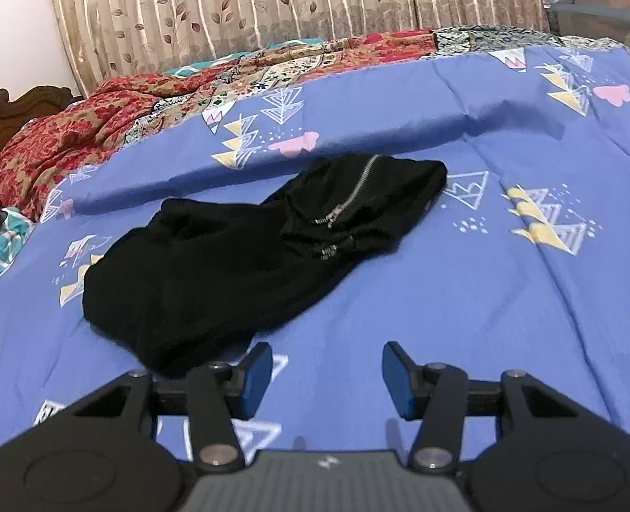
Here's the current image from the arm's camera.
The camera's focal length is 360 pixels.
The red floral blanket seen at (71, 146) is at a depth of 83.3 centimeters.
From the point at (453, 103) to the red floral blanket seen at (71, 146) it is 97.9 centimeters.
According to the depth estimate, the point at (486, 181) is 39.7 centimeters from the camera.
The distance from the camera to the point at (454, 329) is 23.8 centimeters.
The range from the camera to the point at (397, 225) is 33.4 centimeters.
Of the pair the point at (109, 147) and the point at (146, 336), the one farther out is the point at (109, 147).
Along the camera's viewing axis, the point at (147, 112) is 81.3 centimeters out.
